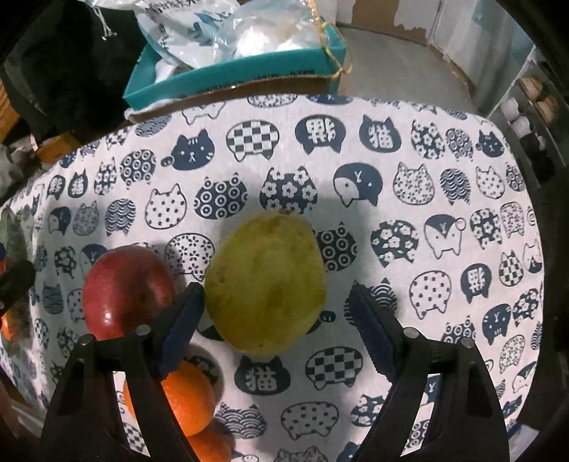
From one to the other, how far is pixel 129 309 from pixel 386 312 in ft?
0.413

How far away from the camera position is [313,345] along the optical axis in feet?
0.439

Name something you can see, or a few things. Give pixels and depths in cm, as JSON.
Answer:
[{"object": "pear", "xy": [265, 284], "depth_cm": 9.0}]

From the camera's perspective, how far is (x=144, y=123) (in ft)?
0.543

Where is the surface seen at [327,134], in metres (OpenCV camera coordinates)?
(0.040, -0.073, 0.154)

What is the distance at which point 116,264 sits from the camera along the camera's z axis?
0.317 feet

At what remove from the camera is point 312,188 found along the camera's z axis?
0.156 meters

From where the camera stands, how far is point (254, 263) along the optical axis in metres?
0.093

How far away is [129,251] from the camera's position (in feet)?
0.356

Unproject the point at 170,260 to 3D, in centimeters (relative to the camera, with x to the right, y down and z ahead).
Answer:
(-7.9, 2.3, 15.3)

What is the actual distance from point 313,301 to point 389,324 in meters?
0.037

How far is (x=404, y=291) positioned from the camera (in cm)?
13.6

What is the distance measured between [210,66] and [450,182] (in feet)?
1.036

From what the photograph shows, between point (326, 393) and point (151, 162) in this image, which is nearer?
point (326, 393)

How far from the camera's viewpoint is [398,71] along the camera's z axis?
71.9 centimetres

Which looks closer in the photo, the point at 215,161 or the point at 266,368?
the point at 266,368

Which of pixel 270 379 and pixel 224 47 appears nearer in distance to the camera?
pixel 270 379

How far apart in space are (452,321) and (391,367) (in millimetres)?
119
